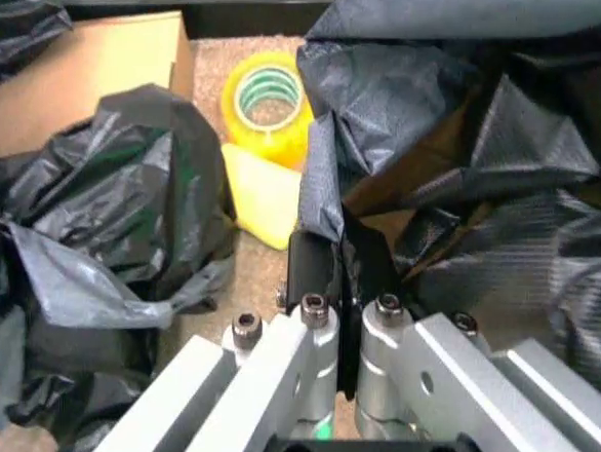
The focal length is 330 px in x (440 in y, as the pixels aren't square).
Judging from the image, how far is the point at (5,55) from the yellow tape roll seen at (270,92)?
I'd say 31.3 centimeters.
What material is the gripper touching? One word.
Plastic
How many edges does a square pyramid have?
Eight edges
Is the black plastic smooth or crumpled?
Crumpled
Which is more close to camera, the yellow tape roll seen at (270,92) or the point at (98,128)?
The nearer one is the point at (98,128).
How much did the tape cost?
The photo can't show what the tape cost.
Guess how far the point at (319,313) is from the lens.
I'd say 9.0 centimeters.
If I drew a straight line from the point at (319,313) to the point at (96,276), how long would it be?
They're about 21.2 centimeters apart.
